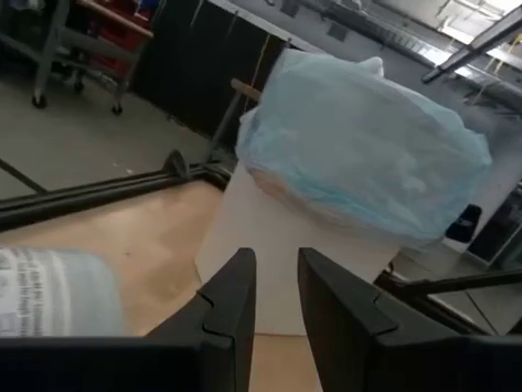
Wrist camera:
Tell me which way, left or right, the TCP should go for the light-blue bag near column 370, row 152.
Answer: right
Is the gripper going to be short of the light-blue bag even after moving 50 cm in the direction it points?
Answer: no
